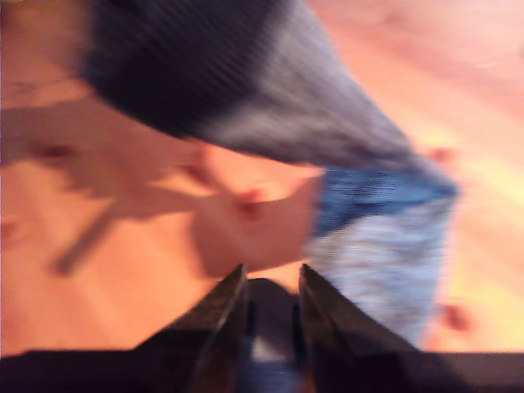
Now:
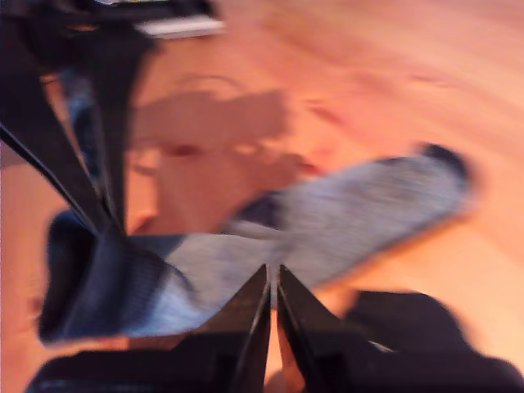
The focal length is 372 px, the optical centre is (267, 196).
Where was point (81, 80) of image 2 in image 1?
out of view
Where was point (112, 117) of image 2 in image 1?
out of view
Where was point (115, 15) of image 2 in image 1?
out of view
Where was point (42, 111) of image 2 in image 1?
moved
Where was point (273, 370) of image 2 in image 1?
hidden
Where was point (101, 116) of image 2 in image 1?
out of view
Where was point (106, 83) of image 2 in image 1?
out of view
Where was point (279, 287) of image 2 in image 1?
on the gripper
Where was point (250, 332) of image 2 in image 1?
on the gripper
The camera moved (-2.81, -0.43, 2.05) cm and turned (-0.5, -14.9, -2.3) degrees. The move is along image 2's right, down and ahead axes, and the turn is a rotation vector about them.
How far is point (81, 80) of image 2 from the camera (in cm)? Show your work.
Match in image 1: out of view, so can't triangulate
Estimated depth ≈ 14.8 cm
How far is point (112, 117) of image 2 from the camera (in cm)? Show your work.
Match in image 1: out of view, so can't triangulate
Estimated depth ≈ 14.9 cm
